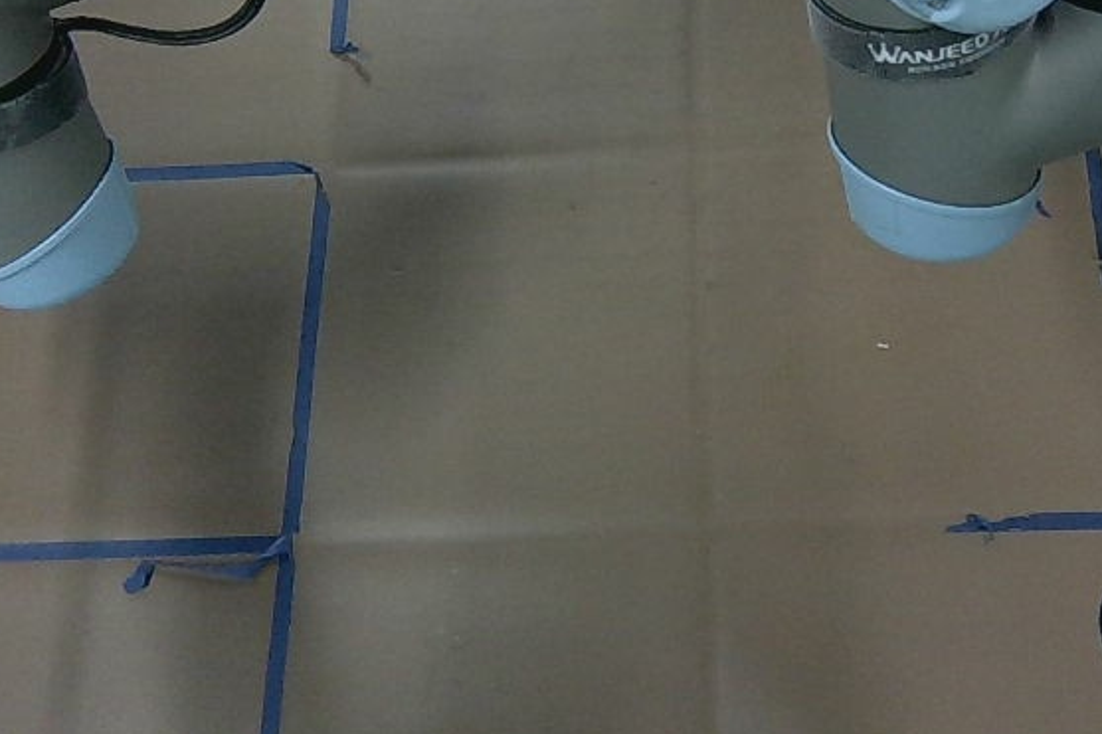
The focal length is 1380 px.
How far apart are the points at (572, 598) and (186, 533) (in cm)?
23.0
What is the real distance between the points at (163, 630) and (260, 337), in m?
0.174
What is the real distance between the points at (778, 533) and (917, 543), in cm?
7.8
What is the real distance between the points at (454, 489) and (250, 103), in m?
0.297
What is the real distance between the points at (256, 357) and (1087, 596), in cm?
50.3
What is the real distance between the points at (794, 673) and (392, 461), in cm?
25.9
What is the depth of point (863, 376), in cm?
82.2
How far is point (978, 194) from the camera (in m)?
0.499
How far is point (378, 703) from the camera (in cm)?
76.0
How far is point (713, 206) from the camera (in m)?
0.868
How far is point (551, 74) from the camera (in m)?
0.911
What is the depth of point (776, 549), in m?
0.779
